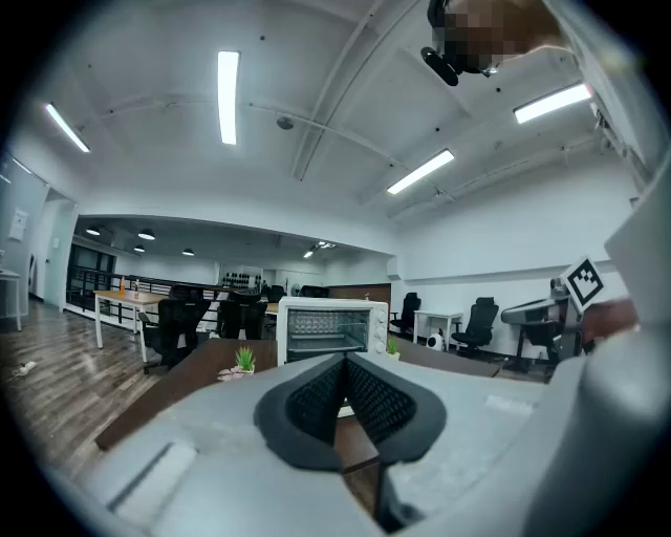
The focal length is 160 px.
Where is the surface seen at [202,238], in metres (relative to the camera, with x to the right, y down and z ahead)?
(-3.512, -0.817, 3.366)

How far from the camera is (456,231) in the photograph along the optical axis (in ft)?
8.581

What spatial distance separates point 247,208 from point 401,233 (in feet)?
11.486

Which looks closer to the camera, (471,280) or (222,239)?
(471,280)

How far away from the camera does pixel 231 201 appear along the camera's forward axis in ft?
7.820

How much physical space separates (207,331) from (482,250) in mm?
4714

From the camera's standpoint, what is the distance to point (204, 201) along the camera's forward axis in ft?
7.133

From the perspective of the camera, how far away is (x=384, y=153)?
74.28 inches

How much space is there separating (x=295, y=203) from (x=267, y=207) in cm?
52.5

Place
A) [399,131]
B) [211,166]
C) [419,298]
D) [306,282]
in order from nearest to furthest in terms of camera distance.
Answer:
[399,131] → [211,166] → [419,298] → [306,282]

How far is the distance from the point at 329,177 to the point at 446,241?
2699 mm

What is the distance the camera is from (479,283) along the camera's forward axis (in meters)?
2.253

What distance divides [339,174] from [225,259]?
11.300 ft

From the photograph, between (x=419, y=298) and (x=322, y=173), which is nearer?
(x=322, y=173)

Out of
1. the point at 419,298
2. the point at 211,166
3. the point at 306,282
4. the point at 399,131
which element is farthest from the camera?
the point at 306,282

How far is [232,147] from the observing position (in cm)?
210.4

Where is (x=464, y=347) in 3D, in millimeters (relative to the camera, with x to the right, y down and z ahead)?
(2280, 1396, 2211)

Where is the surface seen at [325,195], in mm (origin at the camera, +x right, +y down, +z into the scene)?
(-253, -1579, 3171)

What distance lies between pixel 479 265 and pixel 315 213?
3.223 meters

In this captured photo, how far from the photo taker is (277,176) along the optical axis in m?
2.751

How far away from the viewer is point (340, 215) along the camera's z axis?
128.91 inches

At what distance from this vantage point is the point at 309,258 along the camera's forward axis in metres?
4.590

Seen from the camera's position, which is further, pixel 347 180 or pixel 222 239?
pixel 222 239
